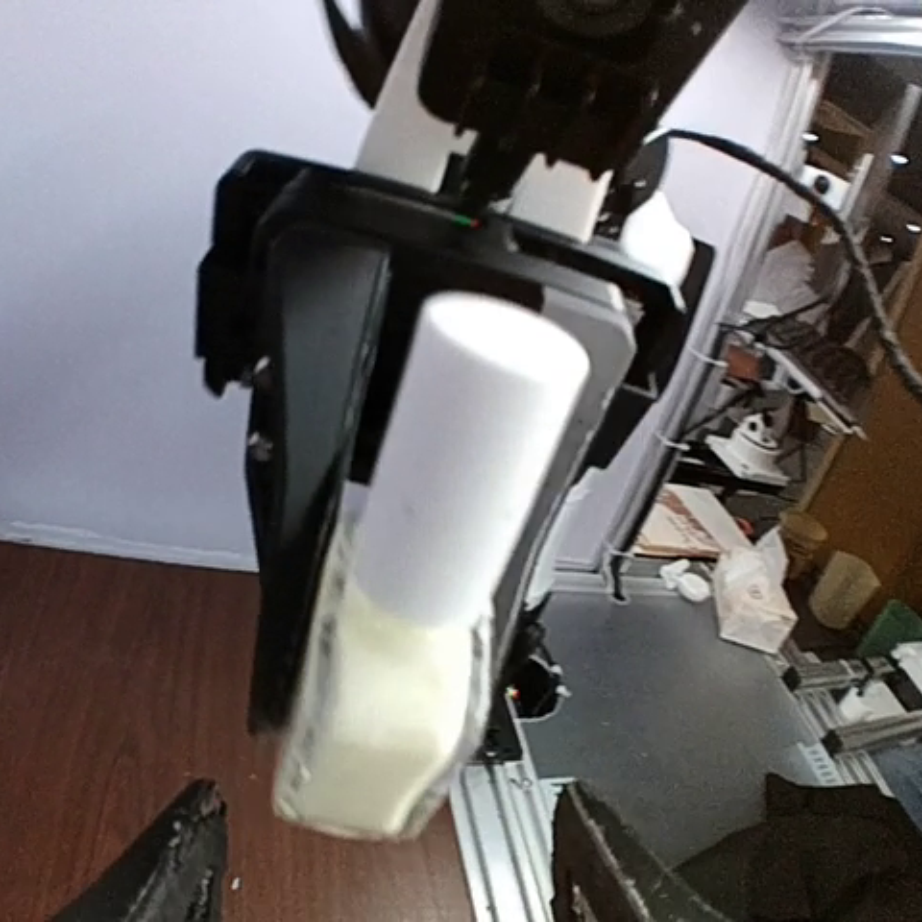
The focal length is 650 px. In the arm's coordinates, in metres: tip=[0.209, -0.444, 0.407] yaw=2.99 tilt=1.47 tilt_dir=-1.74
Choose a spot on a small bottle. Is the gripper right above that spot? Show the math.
Small bottle: pixel (394, 690)
Going straight down, the gripper lands at: (391, 816)
Offset right in the picture ≈ -0.008 m
Offset up in the picture ≈ -0.009 m (measured parallel to the ground, though from here the point appears above the landing spot)
Picture right, in the arm's axes = (cos(yaw), sin(yaw)) = (cos(2.99), sin(2.99)) = (-0.989, 0.151)
Picture up, in the arm's axes = (-sin(yaw), cos(yaw)) = (-0.151, -0.989)
Move = offset right × picture right + offset up × picture up = -0.008 × (-0.989, 0.151) + (-0.009) × (-0.151, -0.989) = (0.009, 0.008) m
New position = tip + move = (0.209, -0.444) + (0.009, 0.008) = (0.218, -0.436) m
Length of the move = √(0.009² + 0.008²) = 0.012 m
Lined up (within 0.02 m)? 0.012 < 0.02, so yes
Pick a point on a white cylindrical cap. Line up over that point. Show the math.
White cylindrical cap: pixel (492, 383)
Going straight down, the gripper lands at: (391, 816)
Offset right in the picture ≈ -0.005 m (measured parallel to the ground, though from here the point appears right of the landing spot)
Offset up in the picture ≈ -0.005 m (measured parallel to the ground, though from here the point appears above the landing spot)
Picture right, in the arm's axes = (cos(yaw), sin(yaw)) = (cos(2.99), sin(2.99)) = (-0.989, 0.151)
Picture up, in the arm's axes = (-sin(yaw), cos(yaw)) = (-0.151, -0.989)
Move = offset right × picture right + offset up × picture up = -0.005 × (-0.989, 0.151) + (-0.005) × (-0.151, -0.989) = (0.006, 0.004) m
New position = tip + move = (0.209, -0.444) + (0.006, 0.004) = (0.215, -0.440) m
Length of the move = √(0.006² + 0.004²) = 0.007 m
Lined up to begin with (within 0.02 m)? 0.007 < 0.02, so yes
